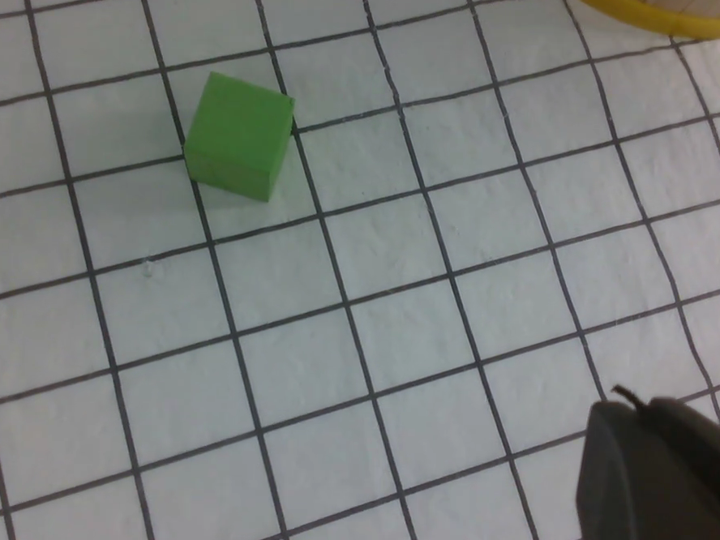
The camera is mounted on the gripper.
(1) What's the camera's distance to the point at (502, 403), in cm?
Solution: ~31.0 centimeters
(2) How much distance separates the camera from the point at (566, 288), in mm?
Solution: ~329 millimeters
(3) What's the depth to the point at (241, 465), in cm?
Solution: ~28.6 centimeters
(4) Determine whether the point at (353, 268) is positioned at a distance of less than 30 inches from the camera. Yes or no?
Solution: Yes
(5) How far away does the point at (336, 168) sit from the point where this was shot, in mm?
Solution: ~326 millimeters
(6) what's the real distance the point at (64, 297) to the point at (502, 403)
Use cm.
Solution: ~18.4 centimeters
